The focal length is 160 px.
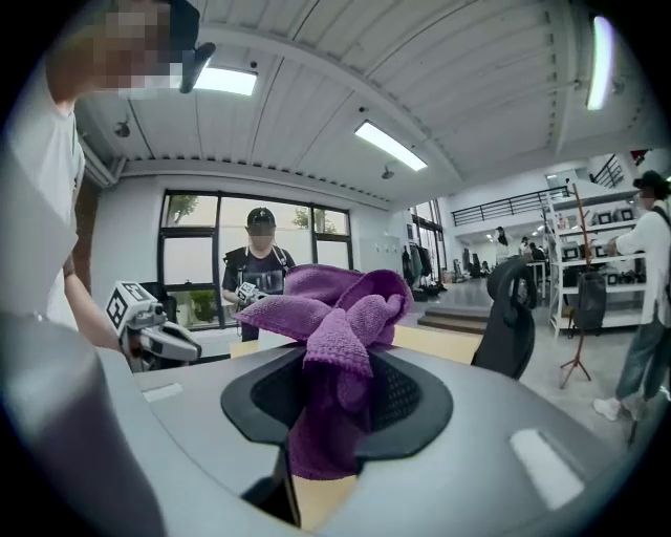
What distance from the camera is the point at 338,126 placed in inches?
61.15

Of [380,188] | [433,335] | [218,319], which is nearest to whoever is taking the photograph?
[433,335]

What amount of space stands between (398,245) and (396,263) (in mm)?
410

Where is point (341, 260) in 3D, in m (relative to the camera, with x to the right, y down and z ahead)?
(0.067, -0.088, 3.358)

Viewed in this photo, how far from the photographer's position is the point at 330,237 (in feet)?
10.604

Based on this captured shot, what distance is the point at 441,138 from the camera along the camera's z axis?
1.622 metres

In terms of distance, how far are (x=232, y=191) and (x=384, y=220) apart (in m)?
3.303

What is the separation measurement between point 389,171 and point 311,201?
5.306ft

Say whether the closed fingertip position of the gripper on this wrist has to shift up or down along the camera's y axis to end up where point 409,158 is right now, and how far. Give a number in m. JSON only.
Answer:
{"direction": "up", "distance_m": 1.398}

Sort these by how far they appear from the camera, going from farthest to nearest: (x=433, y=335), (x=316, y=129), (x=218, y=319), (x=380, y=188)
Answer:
(x=380, y=188)
(x=218, y=319)
(x=316, y=129)
(x=433, y=335)

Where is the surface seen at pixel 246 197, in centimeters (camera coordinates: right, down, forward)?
(-156.3, -115.0, 236.9)

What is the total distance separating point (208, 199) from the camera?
1999mm

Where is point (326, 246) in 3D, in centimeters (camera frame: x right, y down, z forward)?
(-23.5, -36.1, 318.1)

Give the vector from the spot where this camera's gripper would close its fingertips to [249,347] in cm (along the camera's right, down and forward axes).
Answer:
(-50.6, 42.5, 67.1)

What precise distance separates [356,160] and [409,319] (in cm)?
304.0

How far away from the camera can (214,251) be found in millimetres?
2045

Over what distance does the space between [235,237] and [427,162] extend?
11.208 ft

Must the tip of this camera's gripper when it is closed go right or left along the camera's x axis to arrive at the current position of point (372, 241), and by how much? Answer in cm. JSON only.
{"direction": "right", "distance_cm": 66.7}

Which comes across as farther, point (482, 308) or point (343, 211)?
point (343, 211)

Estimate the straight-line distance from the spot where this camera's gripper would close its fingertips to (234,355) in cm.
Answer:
89.6

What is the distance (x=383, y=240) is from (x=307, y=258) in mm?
1505

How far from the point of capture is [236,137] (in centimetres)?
145.2

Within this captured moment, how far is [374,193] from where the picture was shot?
3.385m

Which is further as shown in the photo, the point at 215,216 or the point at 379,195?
the point at 379,195

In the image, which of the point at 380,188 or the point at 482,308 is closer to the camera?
the point at 482,308

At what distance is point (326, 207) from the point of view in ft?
10.687

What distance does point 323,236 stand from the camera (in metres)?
3.137
